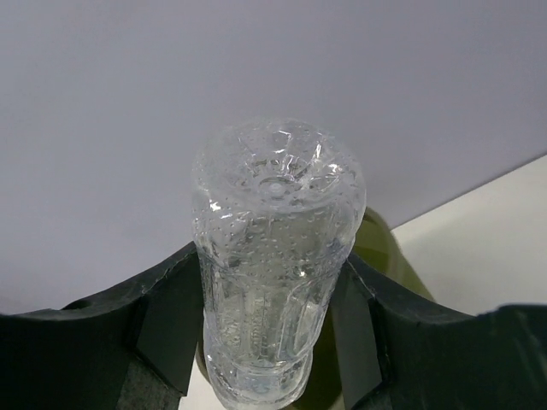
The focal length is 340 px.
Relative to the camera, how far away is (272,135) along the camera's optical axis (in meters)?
0.145

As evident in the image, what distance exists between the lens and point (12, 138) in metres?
0.479

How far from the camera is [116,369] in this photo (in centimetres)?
6.7

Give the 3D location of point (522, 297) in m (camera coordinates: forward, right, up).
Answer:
(0.493, 0.359, -0.142)

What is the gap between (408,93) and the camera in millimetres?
464

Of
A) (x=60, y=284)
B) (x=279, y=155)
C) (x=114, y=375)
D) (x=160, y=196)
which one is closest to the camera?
(x=114, y=375)

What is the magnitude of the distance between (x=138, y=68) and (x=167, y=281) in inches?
15.89

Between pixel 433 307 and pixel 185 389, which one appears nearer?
pixel 433 307

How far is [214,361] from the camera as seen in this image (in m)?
0.182

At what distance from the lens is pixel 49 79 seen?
419mm

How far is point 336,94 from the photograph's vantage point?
460mm

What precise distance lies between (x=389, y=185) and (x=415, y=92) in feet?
0.604

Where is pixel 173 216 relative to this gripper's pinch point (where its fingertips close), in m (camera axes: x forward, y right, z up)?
(0.471, -0.194, -0.007)

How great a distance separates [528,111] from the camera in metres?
0.498

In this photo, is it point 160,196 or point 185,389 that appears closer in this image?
point 185,389

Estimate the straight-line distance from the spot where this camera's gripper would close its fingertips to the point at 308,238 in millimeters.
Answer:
26

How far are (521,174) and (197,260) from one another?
25.71 inches

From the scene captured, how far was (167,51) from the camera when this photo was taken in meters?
0.405

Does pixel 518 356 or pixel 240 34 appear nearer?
pixel 518 356

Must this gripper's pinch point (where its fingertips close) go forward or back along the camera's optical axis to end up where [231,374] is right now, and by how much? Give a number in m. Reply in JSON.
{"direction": "forward", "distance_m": 0.030}

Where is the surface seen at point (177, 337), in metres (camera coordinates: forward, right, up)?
(0.103, -0.032, -0.042)

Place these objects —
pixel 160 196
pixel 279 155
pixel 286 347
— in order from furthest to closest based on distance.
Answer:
pixel 160 196
pixel 286 347
pixel 279 155

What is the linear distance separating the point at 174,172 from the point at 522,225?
576mm

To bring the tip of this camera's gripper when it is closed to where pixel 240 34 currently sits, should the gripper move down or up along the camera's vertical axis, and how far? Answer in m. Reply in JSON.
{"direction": "up", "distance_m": 0.219}

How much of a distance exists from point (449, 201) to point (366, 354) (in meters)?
0.649

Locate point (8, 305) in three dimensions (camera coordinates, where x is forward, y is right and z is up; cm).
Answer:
(80.3, -66.1, -24.9)

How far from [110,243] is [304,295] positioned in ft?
2.075
